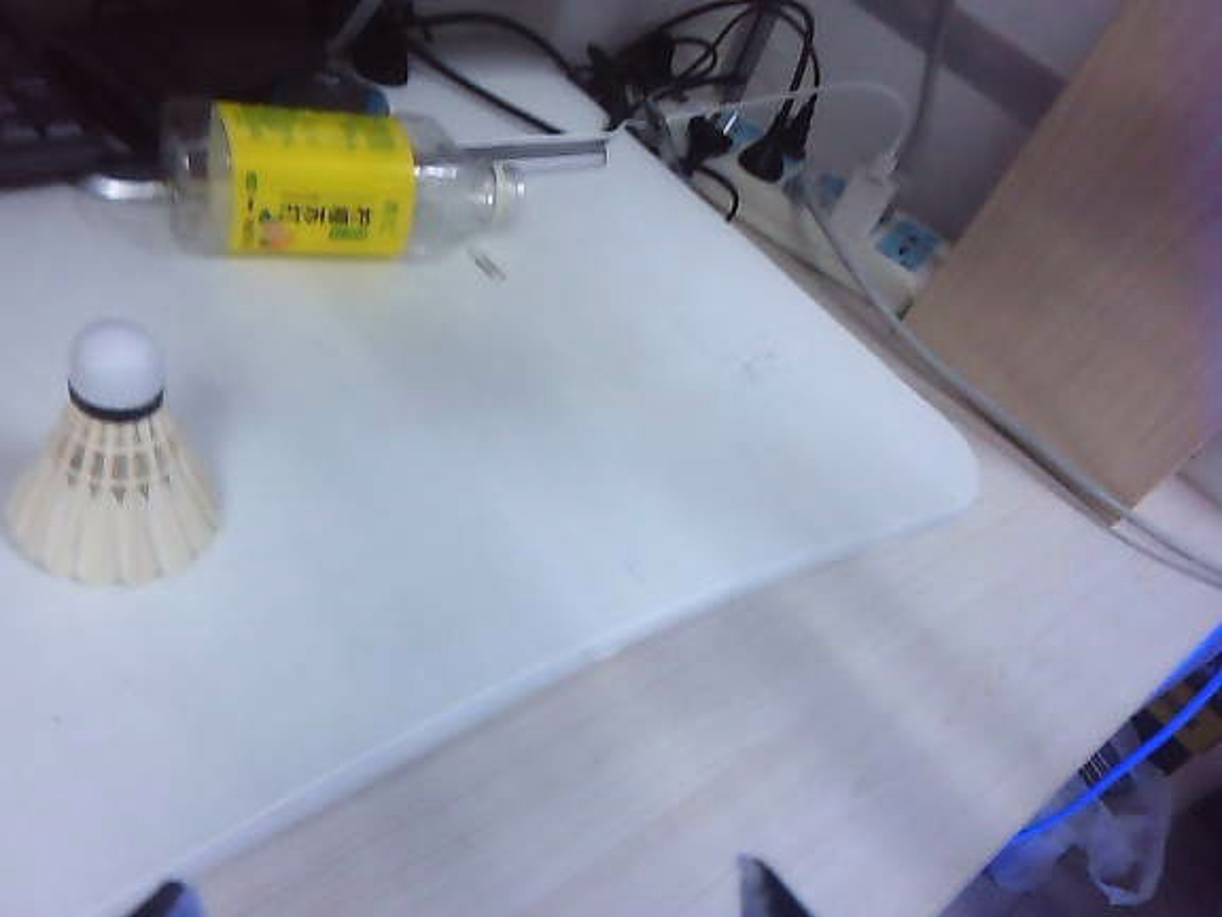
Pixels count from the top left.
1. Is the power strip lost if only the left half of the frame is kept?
Yes.
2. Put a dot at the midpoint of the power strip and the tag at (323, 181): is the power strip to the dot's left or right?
Right.
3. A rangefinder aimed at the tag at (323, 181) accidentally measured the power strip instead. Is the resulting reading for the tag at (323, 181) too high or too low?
Too high.
